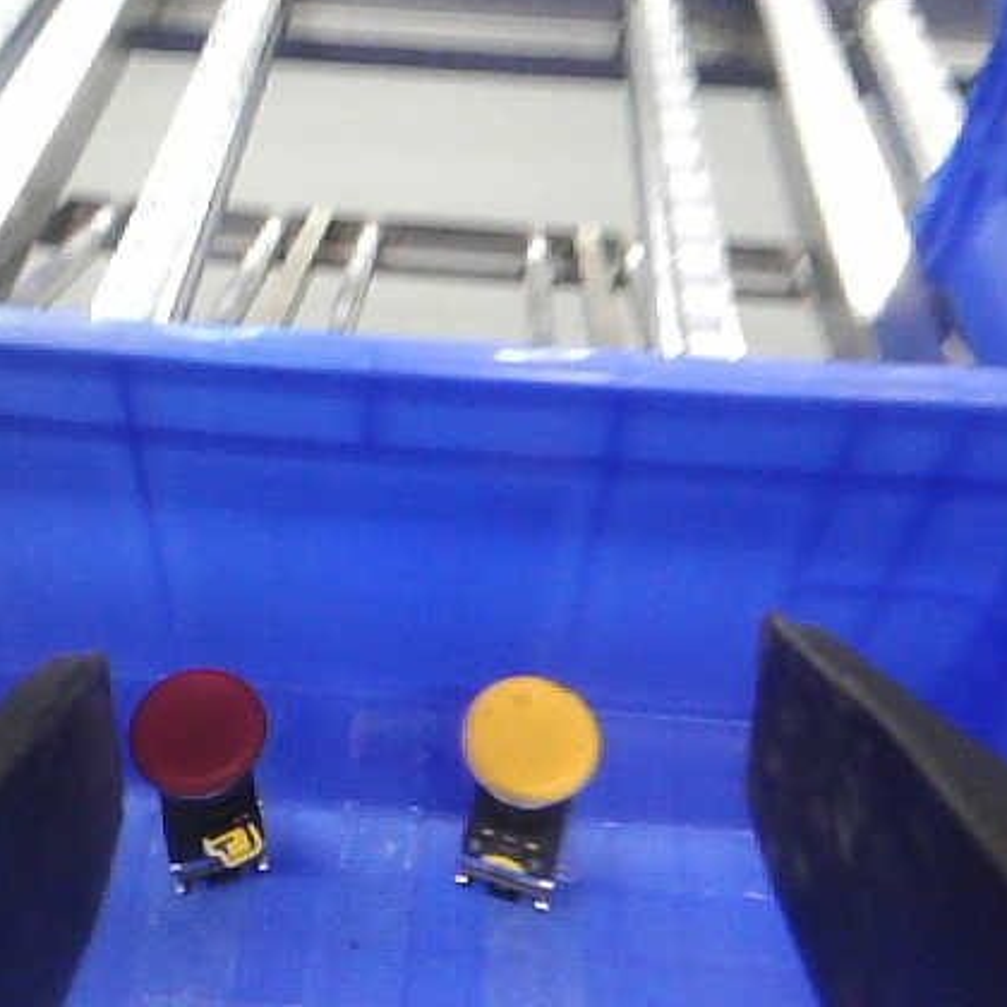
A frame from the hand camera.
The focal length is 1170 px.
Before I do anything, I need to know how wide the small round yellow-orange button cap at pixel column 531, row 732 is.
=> I'd say 3.8 cm.
